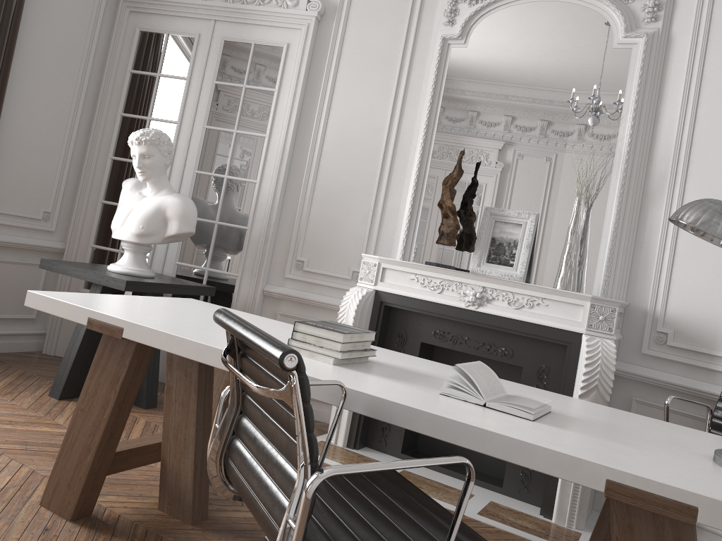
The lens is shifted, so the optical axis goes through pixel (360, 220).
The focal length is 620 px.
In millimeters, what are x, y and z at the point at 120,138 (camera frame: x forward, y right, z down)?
(4635, -1786, -607)

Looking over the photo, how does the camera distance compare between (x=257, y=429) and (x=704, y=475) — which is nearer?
(x=257, y=429)

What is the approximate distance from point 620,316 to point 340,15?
2730mm

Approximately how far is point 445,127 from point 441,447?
202 centimetres

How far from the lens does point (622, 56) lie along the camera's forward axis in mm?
3646

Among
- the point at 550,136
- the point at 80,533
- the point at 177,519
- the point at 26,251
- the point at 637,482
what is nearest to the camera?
the point at 637,482

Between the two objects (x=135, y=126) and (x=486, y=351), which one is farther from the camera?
(x=135, y=126)

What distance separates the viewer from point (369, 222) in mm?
4230

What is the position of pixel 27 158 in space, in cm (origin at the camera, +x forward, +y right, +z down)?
(436, -233, -43)

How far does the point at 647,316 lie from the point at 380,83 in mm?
2256

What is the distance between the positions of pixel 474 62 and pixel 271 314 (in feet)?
7.15

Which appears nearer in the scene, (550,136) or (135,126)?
(550,136)

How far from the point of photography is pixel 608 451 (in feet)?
4.98

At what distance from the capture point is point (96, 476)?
7.32 feet

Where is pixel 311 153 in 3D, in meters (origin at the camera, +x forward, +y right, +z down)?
(4.37, -0.34, -0.46)

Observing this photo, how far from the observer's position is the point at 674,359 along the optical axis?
3.25 m

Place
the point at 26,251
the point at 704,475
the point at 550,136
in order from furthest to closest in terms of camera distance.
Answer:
the point at 26,251
the point at 550,136
the point at 704,475

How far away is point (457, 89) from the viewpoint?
4092 millimetres

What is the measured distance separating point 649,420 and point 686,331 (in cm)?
139

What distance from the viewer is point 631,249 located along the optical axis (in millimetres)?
3503

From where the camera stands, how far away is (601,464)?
1382 mm

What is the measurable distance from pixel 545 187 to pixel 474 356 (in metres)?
1.10

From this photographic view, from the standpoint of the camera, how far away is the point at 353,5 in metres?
4.43
